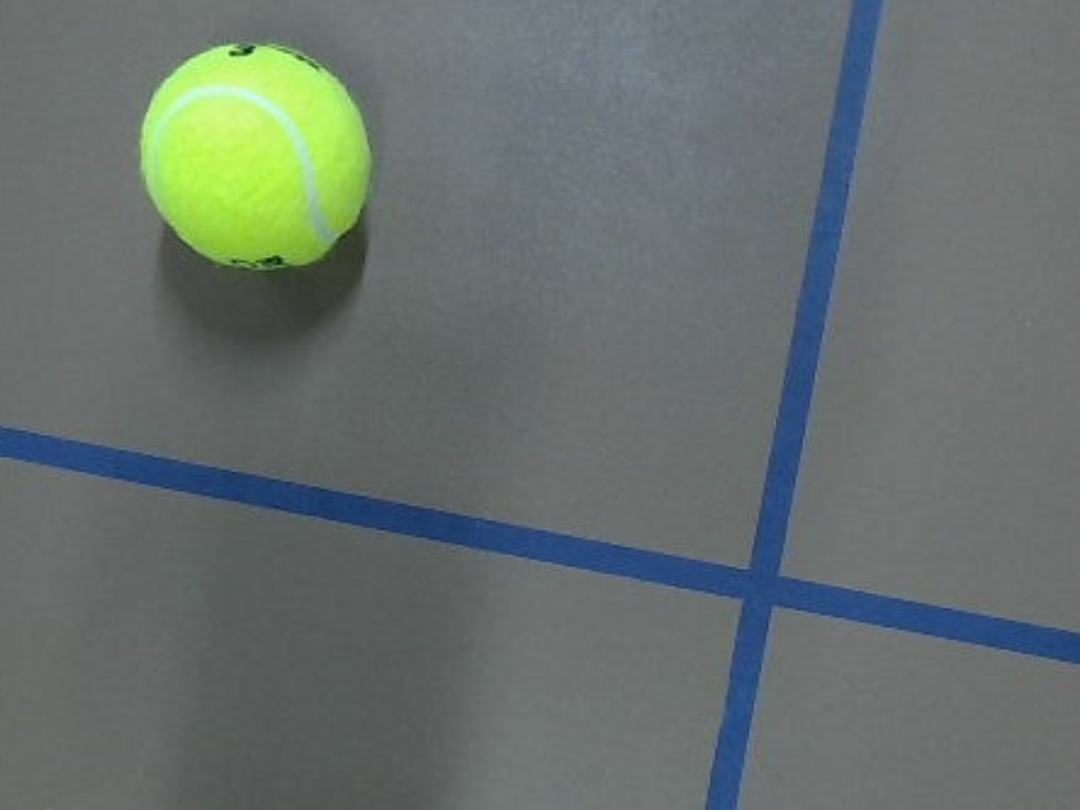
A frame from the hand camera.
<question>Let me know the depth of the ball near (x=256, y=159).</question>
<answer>32.2 centimetres</answer>
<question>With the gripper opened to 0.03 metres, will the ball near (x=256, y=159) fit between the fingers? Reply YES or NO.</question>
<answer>NO</answer>
